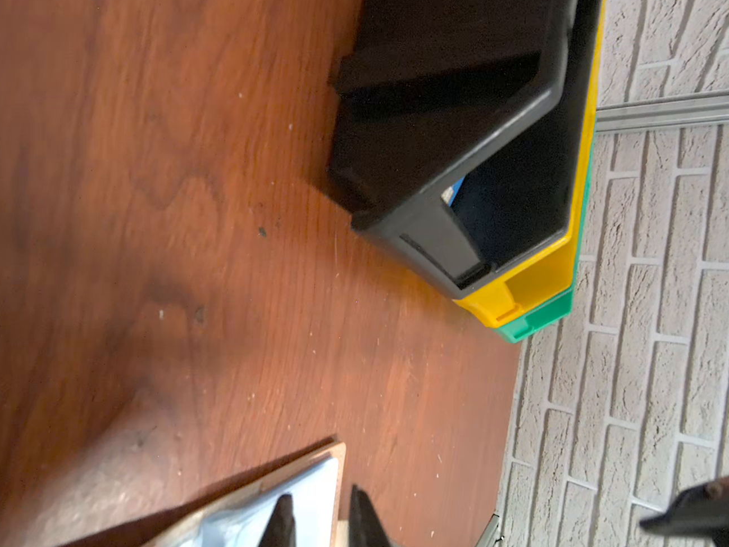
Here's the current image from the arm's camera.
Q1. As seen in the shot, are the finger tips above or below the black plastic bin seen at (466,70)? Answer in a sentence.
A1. In the shot, the finger tips are below the black plastic bin seen at (466,70).

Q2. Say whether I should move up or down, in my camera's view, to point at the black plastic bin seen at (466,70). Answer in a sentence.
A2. Shift up.

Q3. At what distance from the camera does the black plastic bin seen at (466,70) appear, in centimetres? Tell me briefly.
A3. Depth: 12.0cm.

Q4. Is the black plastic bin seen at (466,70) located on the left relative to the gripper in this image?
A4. Nope

